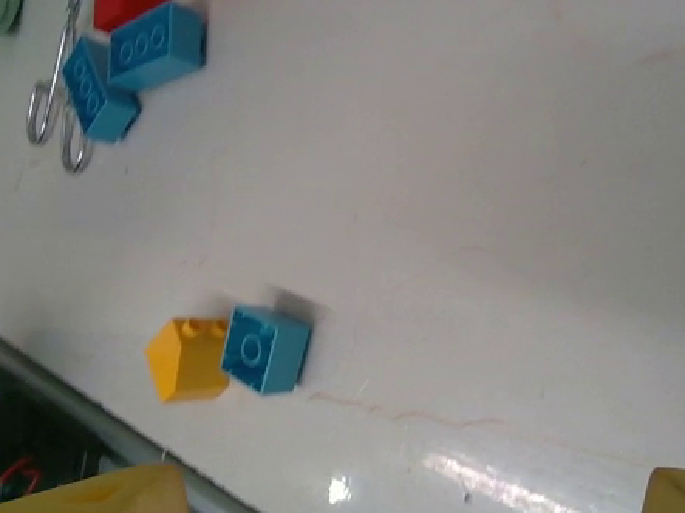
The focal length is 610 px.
Prompt: Which side of centre, right or left, is the only one the yellow lego near (184, 353) is absent from?
Response: right

Prompt: After a horizontal flip of the image, would the blue lego near (266, 342) sit on the right side of the blue brick near (156, 48)?
Response: no

Prompt: Would someone who claims the yellow lego near (184, 353) lies right of the image centre be mistaken?
Response: yes

Prompt: In 'from the camera, the blue brick near (156, 48) is on the ___ of the blue lego near (266, 342)', which option is incorrect, right or left?
Response: right

